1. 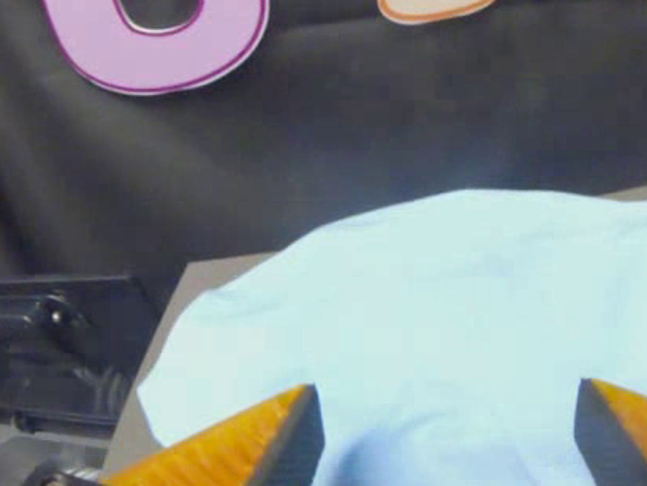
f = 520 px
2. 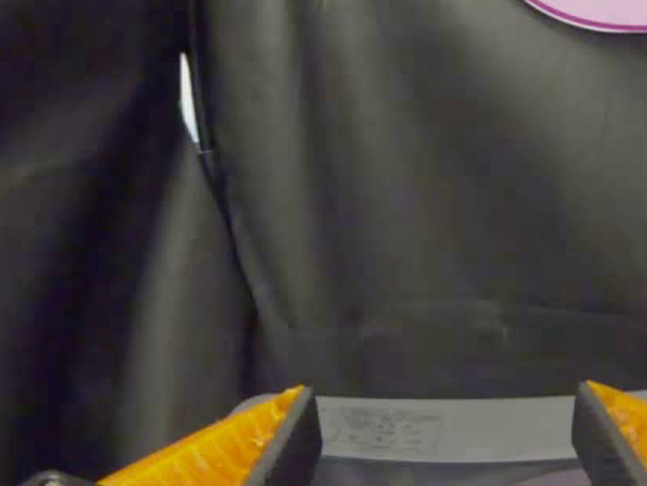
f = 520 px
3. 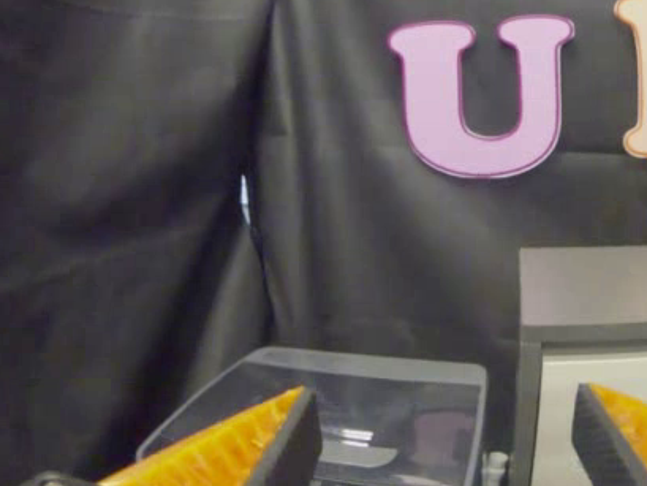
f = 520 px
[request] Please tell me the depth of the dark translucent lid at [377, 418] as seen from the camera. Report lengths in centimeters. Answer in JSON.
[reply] {"estimate_cm": 59.5}
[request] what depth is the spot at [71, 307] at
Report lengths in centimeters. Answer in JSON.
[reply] {"estimate_cm": 53.5}
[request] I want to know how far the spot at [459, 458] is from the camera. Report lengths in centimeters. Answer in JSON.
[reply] {"estimate_cm": 54.0}
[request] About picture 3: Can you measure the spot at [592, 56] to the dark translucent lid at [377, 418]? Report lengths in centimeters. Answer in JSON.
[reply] {"estimate_cm": 64.2}
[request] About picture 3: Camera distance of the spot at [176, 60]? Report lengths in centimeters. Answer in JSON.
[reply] {"estimate_cm": 63.7}
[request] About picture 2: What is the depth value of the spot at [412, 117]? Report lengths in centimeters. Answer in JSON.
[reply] {"estimate_cm": 45.4}
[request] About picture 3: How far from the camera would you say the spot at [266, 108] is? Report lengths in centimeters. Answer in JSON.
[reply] {"estimate_cm": 77.9}
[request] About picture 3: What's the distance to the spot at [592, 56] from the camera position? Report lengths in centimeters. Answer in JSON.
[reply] {"estimate_cm": 62.7}
